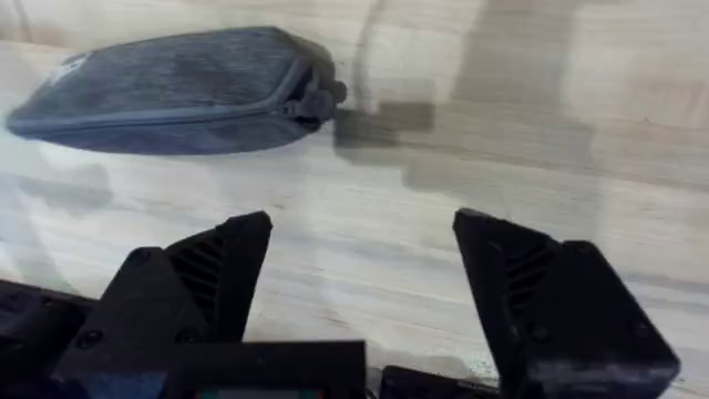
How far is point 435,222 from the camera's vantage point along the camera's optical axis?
0.355 metres

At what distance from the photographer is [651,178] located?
0.306m

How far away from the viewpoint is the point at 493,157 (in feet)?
1.056

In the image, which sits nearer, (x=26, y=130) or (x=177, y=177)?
(x=26, y=130)

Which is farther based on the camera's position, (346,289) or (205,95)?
(346,289)

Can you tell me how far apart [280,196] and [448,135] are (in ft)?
0.524

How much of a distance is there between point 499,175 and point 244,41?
0.718 feet

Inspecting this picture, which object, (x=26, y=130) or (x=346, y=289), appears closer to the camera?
(x=26, y=130)

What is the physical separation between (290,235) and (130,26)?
223mm

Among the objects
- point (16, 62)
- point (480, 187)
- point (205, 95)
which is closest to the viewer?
point (205, 95)

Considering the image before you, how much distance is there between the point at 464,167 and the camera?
12.96 inches

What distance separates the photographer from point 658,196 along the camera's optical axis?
310 millimetres

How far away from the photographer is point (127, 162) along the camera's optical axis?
0.389 meters

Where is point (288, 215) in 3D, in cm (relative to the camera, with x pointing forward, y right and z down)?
(38.1, -6.6, 2.1)

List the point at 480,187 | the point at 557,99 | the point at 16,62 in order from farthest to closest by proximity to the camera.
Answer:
the point at 16,62, the point at 480,187, the point at 557,99

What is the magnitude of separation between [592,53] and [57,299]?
1.958 feet

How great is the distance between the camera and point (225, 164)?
0.370 meters

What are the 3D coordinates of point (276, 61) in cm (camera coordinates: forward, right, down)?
(27.6, -5.6, -9.0)

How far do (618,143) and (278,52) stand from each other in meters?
0.255

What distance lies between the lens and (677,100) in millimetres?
280

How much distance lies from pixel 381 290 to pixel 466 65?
221 mm

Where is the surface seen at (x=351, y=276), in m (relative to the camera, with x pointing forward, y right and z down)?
(0.396, -0.007, 0.081)

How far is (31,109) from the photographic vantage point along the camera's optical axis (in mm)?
271
